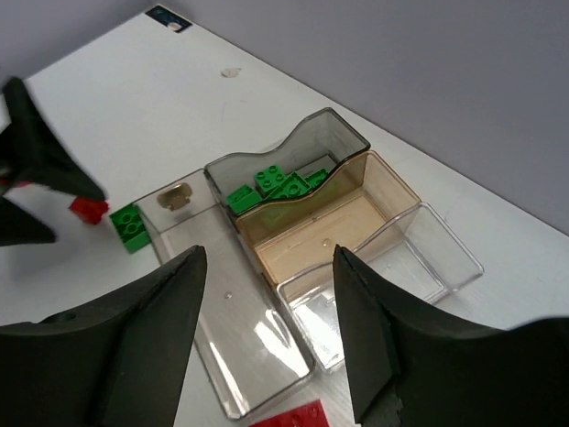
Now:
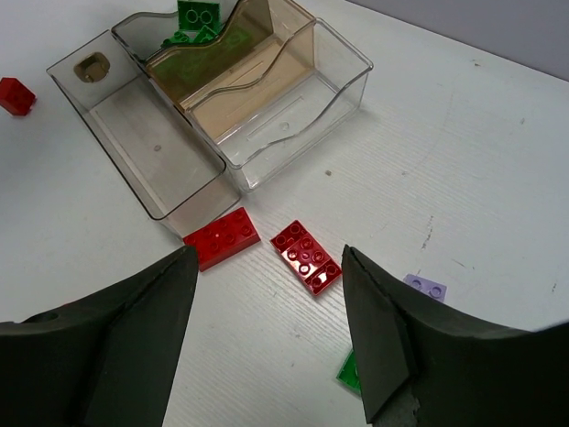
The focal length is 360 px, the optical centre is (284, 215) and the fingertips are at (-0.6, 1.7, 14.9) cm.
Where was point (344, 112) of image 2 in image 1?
[437, 291]
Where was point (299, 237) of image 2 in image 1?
out of view
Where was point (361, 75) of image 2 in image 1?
[471, 279]
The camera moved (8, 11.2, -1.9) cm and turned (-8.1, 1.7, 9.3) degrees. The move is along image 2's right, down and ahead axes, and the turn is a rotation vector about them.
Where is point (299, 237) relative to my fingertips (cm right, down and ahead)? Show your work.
In image 1: out of view, so can't triangulate
Depth ≈ 31.9 cm
Right of the camera = (x − centre x) × depth ÷ focal length = (299 − 284) × 31.9 ÷ 360 = 1.3 cm
Down from the camera = (y − centre y) × depth ÷ focal length = (237 − 215) × 31.9 ÷ 360 = 1.9 cm
From the fingertips = (right, down, depth) − fingertips = (1.3, 1.9, 31.9) − (-0.6, 1.7, 14.9) = (1.9, 0.2, 17.0) cm
Would closing now pinch that exact spot? no
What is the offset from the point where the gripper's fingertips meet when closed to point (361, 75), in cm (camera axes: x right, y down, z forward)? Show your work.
In image 1: (471, 279)
Lens distortion: small
Without the rotation = (471, 279) rotated by (8.1, -1.7, -9.3) degrees = (460, 198)
Shift in y = 198 − 75 = 123 px
Pixels from centre = 198 − 215 = -17 px
Depth = (focal length × move down − pixels from centre × move ahead) ÷ shift = (360 × 11.2 − (-17) × (-1.9)) ÷ 123 = (4032 − 32.3) ÷ 123 = 3999.7 ÷ 123 = 32.5 cm
Right of the camera = (x − centre x) × depth ÷ focal length = (361 − 284) × 32.5 ÷ 360 = 7.0 cm
Down from the camera = (y − centre y) × depth ÷ focal length = (75 − 215) × 32.5 ÷ 360 = -12.6 cm
From the fingertips = (right, down, depth) − fingertips = (7.0, -12.6, 32.5) − (-0.6, 1.7, 14.9) = (7.6, -14.3, 17.6) cm
Would closing now pinch that exact spot? no
